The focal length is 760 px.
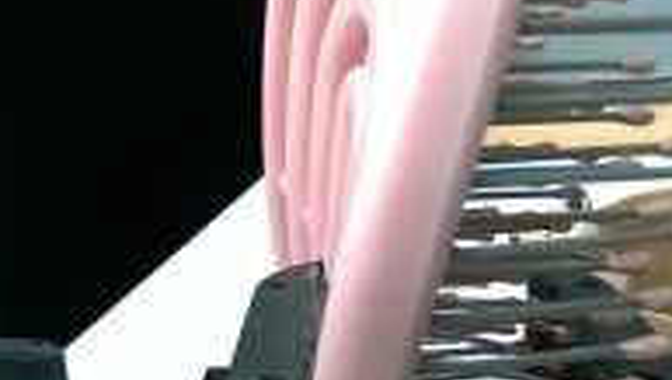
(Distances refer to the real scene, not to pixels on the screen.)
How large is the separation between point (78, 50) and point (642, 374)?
1369 mm

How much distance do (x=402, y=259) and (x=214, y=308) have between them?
0.457m

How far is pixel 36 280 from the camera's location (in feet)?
4.230

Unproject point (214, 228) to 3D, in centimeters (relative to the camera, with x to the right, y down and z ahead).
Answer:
(-9.6, 3.2, 60.8)

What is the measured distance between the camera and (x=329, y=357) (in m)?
0.063

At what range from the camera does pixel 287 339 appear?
0.283ft

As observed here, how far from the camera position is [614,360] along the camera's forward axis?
0.078m

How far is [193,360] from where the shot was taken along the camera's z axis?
1.509ft

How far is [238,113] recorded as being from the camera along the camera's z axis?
160.9 centimetres

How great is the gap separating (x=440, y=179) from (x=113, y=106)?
1397mm

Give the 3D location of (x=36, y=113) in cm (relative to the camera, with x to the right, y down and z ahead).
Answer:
(-48.9, -12.2, 127.7)

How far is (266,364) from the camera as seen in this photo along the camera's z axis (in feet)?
0.265

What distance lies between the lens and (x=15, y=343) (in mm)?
277

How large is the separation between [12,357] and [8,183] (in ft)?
3.468

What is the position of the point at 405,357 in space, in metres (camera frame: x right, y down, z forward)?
(0.006, 0.014, 0.062)

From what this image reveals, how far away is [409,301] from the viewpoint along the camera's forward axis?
0.060m
